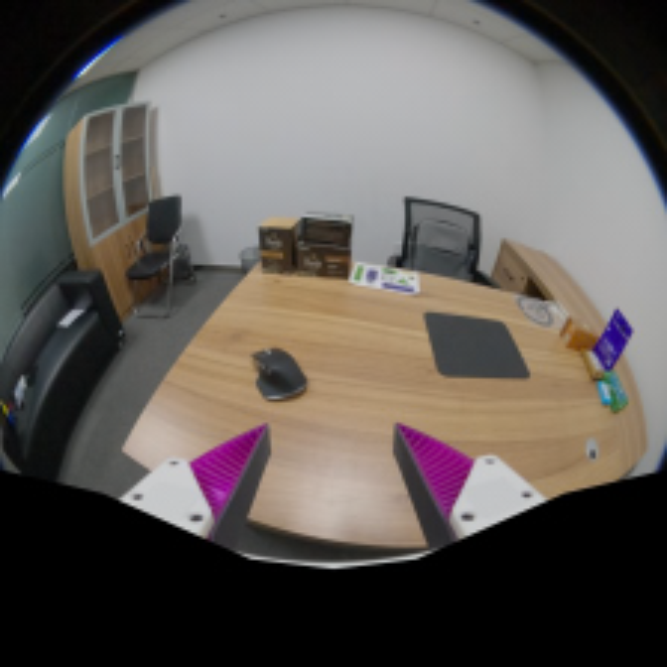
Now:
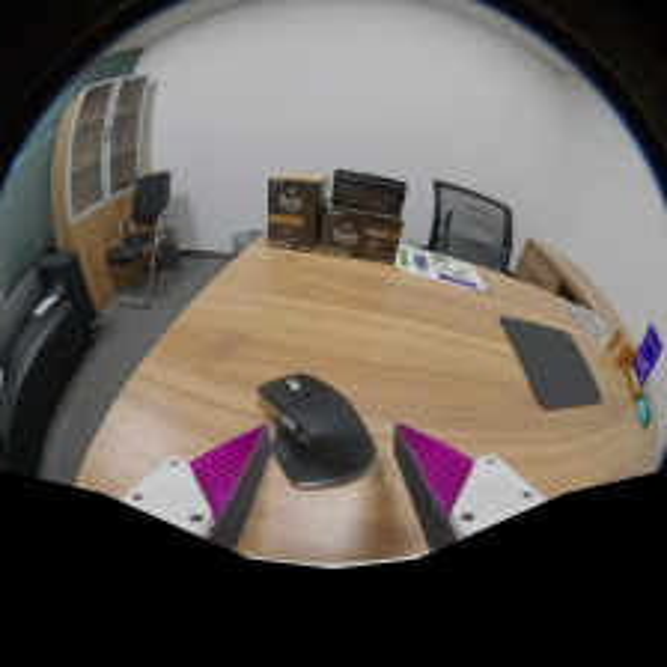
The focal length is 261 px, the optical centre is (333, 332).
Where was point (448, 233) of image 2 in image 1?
[415, 244]
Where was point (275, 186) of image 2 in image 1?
[263, 231]
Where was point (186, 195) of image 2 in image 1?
[195, 215]
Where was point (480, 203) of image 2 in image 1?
[449, 213]
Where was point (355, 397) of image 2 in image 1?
[303, 361]
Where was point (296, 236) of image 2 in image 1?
[280, 264]
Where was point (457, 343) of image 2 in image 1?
[378, 331]
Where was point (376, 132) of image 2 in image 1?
[360, 152]
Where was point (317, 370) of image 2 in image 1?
[284, 348]
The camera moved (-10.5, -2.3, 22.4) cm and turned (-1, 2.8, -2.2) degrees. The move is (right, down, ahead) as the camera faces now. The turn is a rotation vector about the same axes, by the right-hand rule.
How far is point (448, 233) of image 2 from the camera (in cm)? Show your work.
Same point in image 1: (415, 244)
Lens distortion: too large to triangulate
Estimated depth ≈ 86.0 cm
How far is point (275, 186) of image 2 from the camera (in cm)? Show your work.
Same point in image 1: (263, 231)
Lens distortion: too large to triangulate
Estimated depth ≈ 40.7 cm
